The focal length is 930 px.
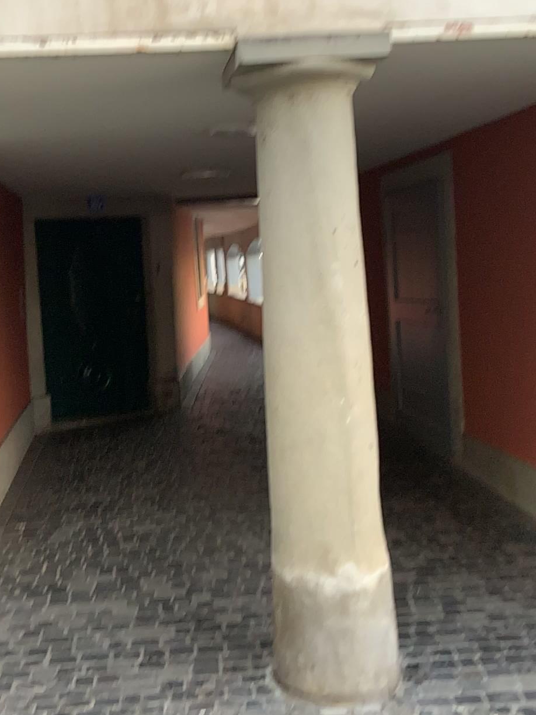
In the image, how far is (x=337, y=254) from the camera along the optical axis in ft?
10.4

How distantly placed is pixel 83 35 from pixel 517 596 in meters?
2.86

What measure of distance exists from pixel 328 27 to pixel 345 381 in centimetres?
118

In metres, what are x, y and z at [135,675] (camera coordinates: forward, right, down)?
(3.44, -0.48, 1.16)

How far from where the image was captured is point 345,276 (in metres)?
3.21

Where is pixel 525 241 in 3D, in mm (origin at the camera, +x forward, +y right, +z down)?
(4870, 1322, -597)

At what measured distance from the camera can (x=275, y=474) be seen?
10.7 feet

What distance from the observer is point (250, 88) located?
320cm

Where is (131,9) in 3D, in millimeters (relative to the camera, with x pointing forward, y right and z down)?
(2956, -440, -1125)

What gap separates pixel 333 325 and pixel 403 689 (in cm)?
127

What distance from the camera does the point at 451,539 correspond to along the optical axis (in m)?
4.81

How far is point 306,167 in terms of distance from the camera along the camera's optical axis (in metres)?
3.11

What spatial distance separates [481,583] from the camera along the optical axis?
4.23 m

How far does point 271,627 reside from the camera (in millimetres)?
3621

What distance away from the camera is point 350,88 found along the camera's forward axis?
3220mm
